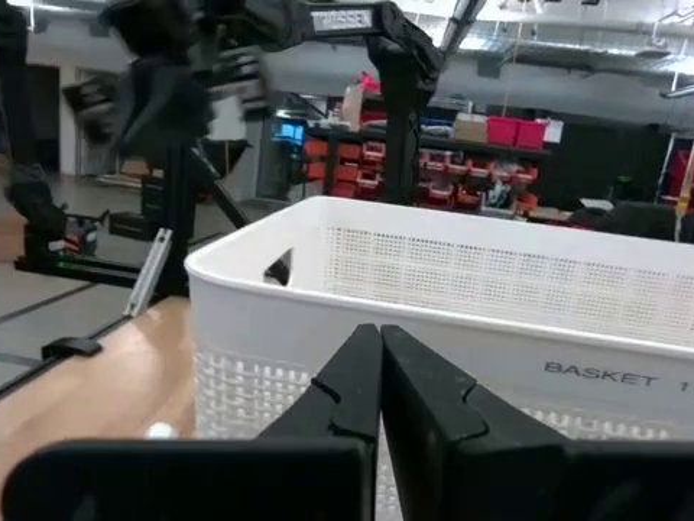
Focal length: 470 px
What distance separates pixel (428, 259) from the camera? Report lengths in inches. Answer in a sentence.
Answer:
Its depth is about 15.6 inches.
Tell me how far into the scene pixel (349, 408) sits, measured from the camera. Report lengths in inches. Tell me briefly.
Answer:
2.6 inches or so.
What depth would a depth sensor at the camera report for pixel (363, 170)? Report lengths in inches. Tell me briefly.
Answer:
Close to 91.6 inches.
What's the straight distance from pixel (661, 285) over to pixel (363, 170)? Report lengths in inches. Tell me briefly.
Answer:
Around 79.0 inches, point to point.
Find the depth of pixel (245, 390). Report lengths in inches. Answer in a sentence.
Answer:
It's roughly 6.2 inches from the lens.
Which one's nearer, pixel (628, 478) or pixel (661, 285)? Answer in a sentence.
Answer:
Pixel (628, 478) is nearer.
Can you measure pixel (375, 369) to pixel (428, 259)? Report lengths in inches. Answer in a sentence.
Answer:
I get 12.8 inches.
